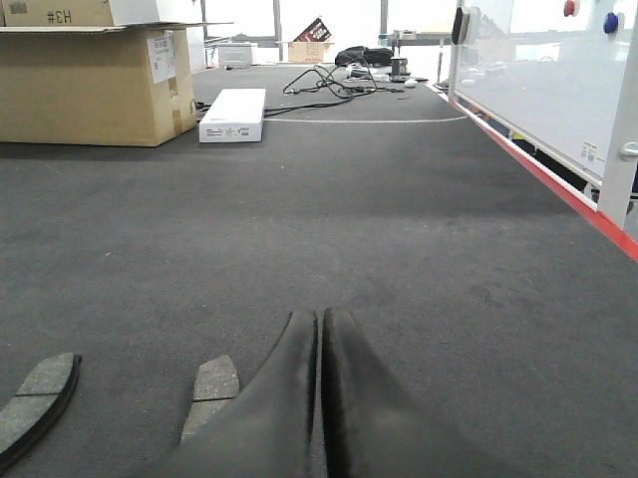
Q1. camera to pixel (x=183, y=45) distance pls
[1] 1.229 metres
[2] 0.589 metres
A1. 1

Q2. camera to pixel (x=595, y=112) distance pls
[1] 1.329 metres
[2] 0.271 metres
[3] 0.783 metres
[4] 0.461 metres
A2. 3

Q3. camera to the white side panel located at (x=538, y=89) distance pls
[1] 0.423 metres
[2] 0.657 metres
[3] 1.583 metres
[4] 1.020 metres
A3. 4

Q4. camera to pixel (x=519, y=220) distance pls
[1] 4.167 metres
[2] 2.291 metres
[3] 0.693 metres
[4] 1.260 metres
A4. 3

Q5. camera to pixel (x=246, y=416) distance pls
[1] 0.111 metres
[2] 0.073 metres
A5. 2

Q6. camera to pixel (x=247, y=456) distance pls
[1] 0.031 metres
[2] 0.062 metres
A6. 2

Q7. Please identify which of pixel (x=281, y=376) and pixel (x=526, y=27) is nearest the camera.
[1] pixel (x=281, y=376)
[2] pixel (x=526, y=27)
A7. 1

